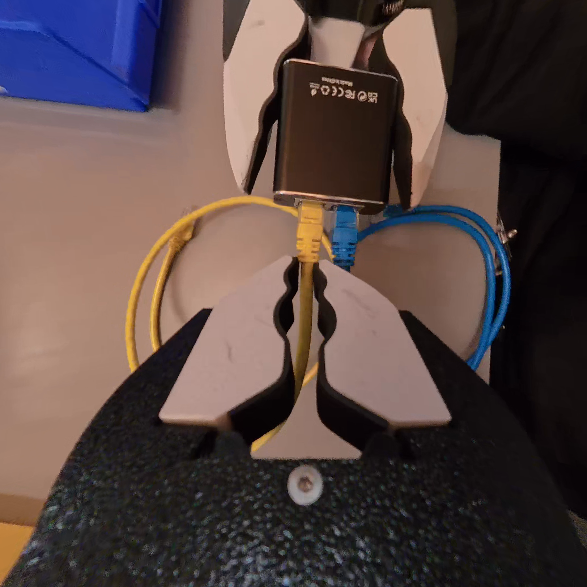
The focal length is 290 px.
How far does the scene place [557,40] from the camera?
0.588 ft

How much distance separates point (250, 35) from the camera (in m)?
0.127

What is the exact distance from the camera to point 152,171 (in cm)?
26.6

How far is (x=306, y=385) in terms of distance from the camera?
25.9 centimetres

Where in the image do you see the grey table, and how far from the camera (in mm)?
(54, 200), 274 mm

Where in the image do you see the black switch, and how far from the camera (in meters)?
(336,133), 0.126 meters

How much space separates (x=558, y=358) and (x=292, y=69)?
0.279 meters

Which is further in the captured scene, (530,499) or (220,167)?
(220,167)

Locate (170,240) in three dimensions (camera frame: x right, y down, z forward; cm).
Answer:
(-10.6, -4.7, 25.8)

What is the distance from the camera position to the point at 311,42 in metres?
0.145

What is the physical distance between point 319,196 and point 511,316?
244 mm

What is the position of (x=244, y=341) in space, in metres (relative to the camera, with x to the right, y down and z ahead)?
(-0.013, 0.013, 0.083)

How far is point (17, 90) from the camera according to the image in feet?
0.833

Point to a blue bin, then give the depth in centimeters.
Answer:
(54, 13), 26.3 centimeters

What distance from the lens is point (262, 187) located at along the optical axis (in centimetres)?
25.9

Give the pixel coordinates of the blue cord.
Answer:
(494,276)

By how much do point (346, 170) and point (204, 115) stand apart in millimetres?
198

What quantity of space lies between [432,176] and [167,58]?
0.846 ft

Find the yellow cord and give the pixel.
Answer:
[134,294]

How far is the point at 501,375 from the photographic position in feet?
0.903

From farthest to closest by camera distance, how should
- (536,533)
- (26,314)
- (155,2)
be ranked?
(26,314)
(155,2)
(536,533)

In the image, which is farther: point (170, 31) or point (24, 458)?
point (24, 458)

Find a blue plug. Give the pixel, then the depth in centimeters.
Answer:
(344,238), 13.6 centimeters
